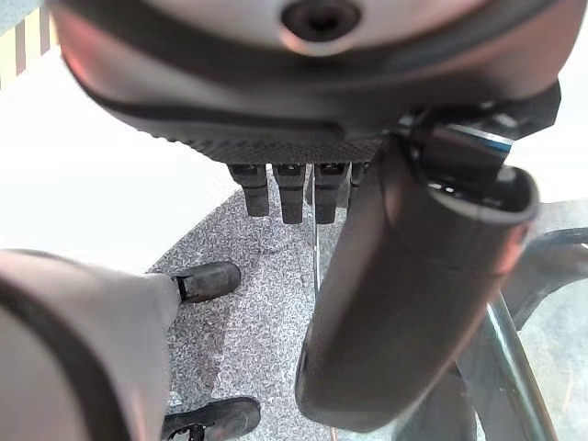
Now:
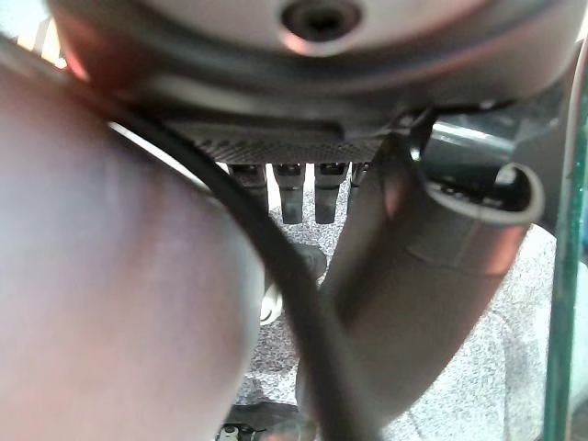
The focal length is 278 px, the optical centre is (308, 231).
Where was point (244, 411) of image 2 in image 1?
[197, 415]
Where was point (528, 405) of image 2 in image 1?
hidden
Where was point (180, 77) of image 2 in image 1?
on the gripper
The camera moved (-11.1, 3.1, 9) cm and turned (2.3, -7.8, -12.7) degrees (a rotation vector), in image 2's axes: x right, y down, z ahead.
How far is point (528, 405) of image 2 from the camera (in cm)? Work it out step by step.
Same point in image 1: hidden, so can't triangulate
Estimated depth ~ 58.2 cm
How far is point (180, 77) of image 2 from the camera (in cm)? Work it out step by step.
Same point in image 1: it moves with the camera, so can't triangulate
Estimated depth ~ 5.3 cm
